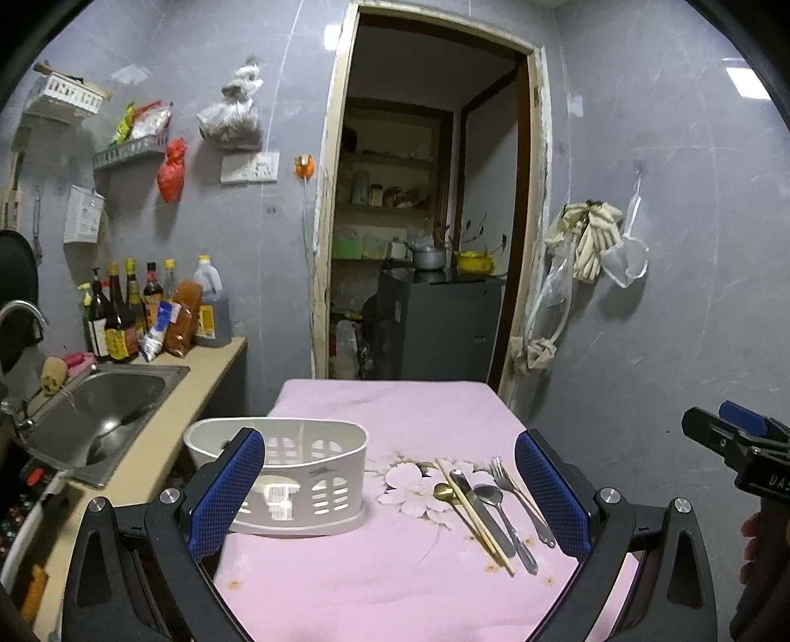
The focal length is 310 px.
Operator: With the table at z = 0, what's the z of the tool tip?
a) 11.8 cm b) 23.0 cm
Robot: b
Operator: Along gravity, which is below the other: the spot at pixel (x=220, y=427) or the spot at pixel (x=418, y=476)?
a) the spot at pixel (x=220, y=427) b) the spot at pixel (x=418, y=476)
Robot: b
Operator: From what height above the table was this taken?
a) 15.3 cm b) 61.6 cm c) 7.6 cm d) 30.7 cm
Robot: d
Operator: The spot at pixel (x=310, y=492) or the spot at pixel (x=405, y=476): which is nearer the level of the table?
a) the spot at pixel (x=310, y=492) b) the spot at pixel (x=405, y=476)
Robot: b
